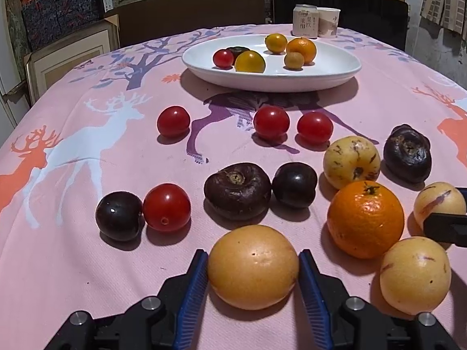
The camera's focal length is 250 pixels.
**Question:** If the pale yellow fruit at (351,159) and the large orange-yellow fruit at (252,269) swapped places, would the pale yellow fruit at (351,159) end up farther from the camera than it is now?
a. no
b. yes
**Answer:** a

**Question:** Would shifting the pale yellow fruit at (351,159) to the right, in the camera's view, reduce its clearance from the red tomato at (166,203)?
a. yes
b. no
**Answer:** b

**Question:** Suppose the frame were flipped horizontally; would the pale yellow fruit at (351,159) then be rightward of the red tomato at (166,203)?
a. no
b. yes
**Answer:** a

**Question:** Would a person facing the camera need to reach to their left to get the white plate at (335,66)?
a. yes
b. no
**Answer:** a

